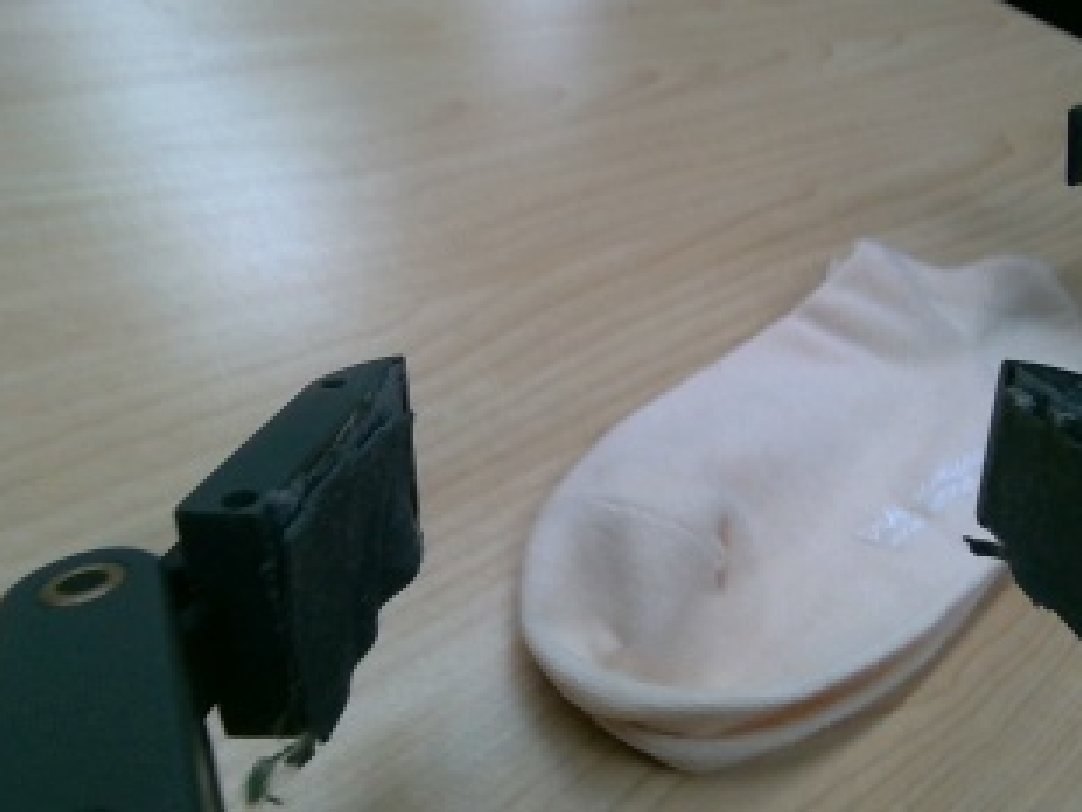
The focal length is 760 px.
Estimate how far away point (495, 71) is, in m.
0.293
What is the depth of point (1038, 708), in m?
0.150
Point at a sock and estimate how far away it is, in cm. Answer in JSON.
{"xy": [754, 579], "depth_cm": 15.6}
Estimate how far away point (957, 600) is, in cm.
15.7
